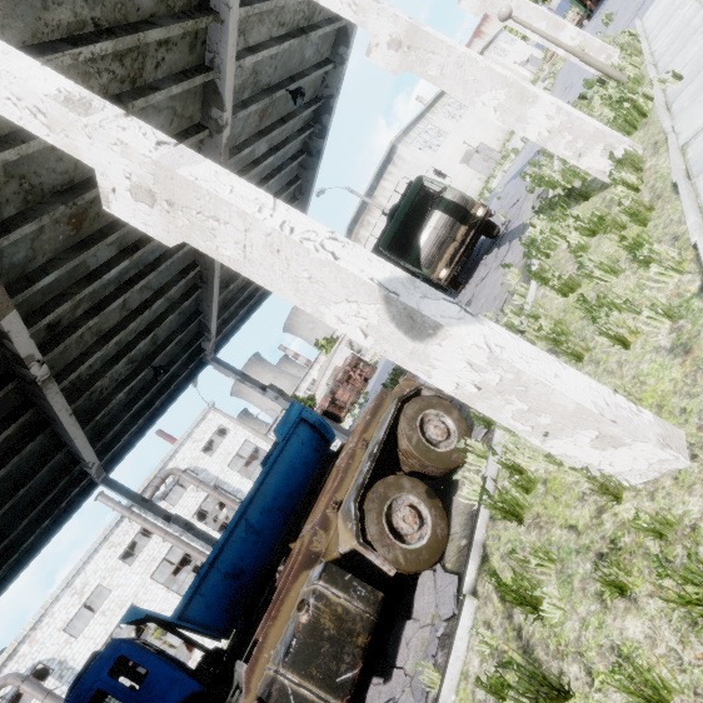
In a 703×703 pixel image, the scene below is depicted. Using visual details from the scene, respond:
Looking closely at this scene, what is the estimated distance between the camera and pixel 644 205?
17.2 feet

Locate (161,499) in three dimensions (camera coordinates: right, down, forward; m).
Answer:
(-14.22, 11.14, 29.32)

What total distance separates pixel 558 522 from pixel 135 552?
45.2 meters

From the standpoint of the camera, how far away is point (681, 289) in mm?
3912

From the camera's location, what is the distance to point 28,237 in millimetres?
6875

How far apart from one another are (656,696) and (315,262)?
316 centimetres

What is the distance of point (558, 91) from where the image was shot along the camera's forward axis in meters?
22.3

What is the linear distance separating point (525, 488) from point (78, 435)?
35.6 feet

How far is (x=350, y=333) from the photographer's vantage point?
10.6 ft

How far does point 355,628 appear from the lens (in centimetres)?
428

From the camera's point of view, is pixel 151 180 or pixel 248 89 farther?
pixel 248 89

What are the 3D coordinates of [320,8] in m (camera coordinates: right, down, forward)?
(-0.89, -9.69, 11.63)

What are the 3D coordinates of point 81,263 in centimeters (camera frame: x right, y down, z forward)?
(-575, -186, 847)

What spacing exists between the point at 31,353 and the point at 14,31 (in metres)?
4.94

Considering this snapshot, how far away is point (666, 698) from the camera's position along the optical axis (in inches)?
83.0

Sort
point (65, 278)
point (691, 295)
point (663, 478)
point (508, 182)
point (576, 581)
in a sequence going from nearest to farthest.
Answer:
point (663, 478) → point (576, 581) → point (691, 295) → point (65, 278) → point (508, 182)

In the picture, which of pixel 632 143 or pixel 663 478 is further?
pixel 632 143

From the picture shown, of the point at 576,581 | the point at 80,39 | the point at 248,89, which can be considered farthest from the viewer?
the point at 248,89

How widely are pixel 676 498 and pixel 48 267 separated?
9.60m

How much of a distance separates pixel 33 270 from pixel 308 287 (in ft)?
23.2

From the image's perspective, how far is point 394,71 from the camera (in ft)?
23.7

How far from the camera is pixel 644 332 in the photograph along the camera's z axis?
4.06 m
